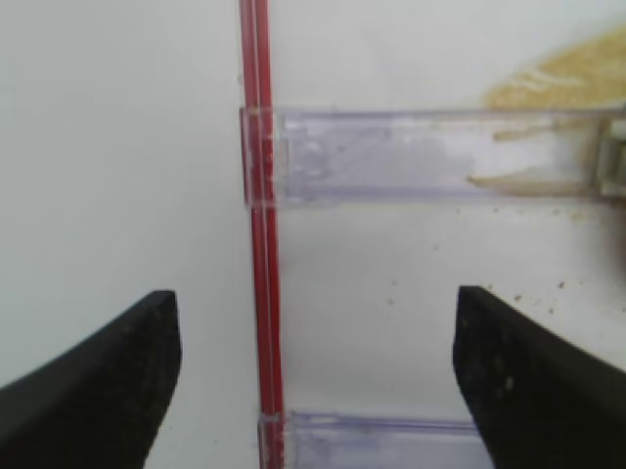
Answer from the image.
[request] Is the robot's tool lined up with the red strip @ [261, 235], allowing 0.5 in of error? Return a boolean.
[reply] False
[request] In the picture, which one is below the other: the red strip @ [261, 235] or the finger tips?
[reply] The finger tips.
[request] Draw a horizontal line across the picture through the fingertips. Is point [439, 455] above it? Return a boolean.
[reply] False.
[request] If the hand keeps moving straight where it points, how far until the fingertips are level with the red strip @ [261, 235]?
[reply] About 8.4 cm.
